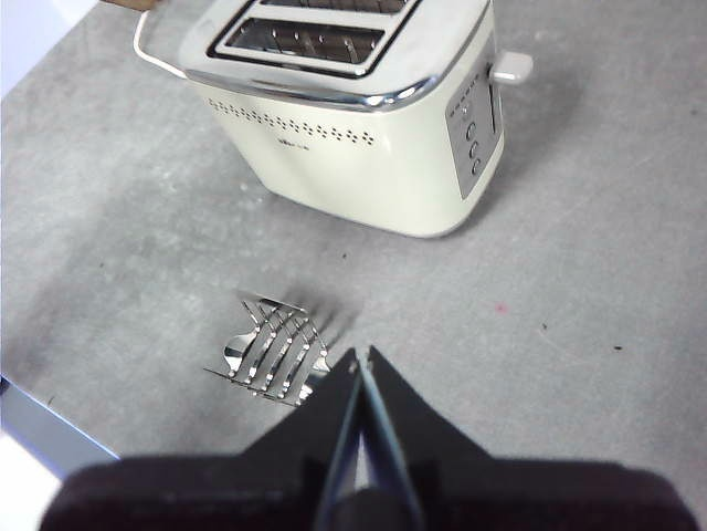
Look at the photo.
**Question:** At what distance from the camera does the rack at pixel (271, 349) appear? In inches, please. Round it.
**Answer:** about 18 in

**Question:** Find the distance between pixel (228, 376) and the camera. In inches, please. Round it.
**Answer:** about 18 in

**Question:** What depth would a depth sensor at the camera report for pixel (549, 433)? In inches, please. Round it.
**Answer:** about 14 in

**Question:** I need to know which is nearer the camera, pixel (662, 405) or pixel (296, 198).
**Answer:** pixel (662, 405)

